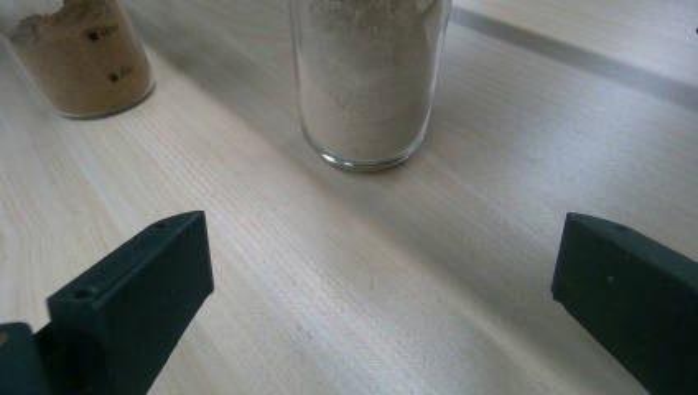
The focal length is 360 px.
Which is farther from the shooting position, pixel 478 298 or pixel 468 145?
pixel 468 145

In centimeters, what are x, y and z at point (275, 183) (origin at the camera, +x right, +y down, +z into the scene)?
(-3.4, -0.7, 16.8)

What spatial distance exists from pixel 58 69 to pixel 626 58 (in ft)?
1.16

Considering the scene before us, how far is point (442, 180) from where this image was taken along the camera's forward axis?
172mm

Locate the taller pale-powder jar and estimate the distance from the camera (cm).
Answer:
(367, 81), 14.4 cm

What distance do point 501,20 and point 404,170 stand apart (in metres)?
0.20

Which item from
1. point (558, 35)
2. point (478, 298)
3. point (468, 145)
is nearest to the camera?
point (478, 298)

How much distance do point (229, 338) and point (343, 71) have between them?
0.355 ft

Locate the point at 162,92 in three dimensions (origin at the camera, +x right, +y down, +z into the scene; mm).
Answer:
(-113, -64, 217)

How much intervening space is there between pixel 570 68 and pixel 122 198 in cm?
27.9

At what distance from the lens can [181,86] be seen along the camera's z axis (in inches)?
8.70

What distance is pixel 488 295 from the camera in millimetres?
134

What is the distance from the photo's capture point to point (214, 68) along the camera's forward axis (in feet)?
0.78

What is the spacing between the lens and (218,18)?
288 mm

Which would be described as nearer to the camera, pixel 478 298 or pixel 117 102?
pixel 478 298

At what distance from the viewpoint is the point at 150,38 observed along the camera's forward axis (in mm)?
264

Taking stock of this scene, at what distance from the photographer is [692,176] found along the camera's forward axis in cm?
17.4

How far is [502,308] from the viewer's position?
130 mm
